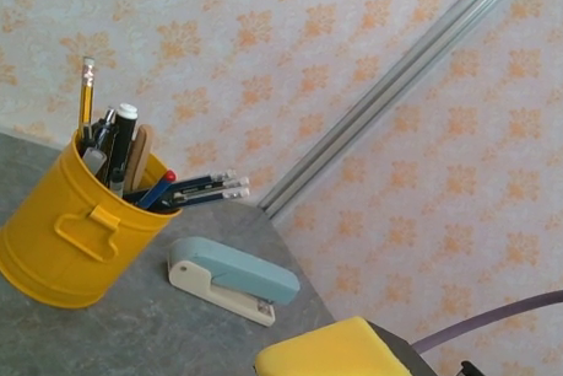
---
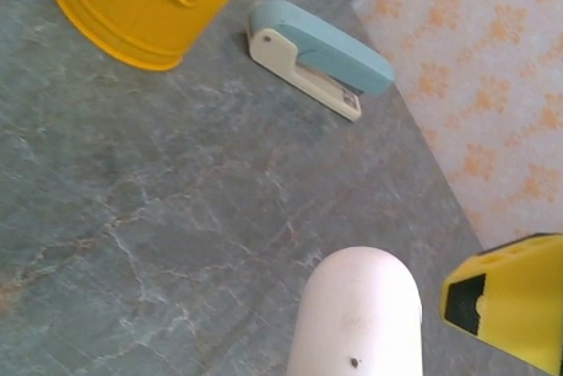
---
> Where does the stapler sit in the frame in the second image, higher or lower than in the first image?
higher
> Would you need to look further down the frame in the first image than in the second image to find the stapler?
yes
